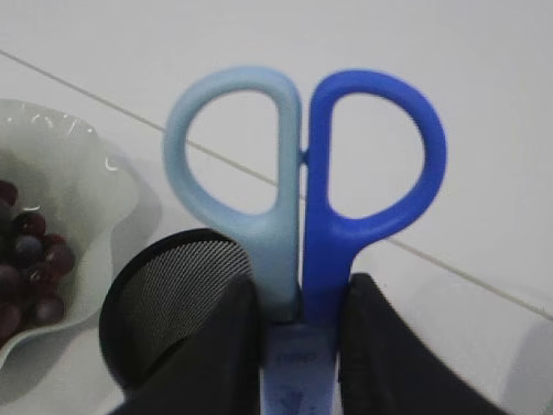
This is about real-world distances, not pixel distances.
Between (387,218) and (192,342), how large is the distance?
1.74 inches

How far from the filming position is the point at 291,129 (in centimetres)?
9.8

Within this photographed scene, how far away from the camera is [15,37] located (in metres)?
0.528

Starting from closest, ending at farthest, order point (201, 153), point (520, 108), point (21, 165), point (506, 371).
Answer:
point (506, 371)
point (21, 165)
point (201, 153)
point (520, 108)

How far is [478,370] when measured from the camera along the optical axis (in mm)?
331

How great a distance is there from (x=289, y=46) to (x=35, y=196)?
286mm

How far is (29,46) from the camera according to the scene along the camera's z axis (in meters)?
0.520

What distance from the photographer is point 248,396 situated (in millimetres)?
99

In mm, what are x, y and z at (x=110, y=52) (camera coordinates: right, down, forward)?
(-159, -149, 521)

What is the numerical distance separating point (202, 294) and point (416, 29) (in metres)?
0.431

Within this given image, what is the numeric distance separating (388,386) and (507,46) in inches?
22.82

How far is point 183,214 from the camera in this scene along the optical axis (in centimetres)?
39.8

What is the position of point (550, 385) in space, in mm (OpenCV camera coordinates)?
(164, 107, 327)

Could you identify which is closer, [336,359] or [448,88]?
[336,359]

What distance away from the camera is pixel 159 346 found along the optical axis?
0.962ft

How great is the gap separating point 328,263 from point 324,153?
23mm

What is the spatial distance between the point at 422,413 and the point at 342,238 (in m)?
0.042

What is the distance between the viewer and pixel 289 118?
0.097 metres

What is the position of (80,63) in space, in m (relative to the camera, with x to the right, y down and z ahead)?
(-0.181, -0.134, 0.507)

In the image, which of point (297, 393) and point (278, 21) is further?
point (278, 21)

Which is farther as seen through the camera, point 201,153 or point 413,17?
point 413,17

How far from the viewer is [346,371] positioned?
10.8 centimetres

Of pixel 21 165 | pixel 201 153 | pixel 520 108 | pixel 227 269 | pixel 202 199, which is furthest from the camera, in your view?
pixel 520 108
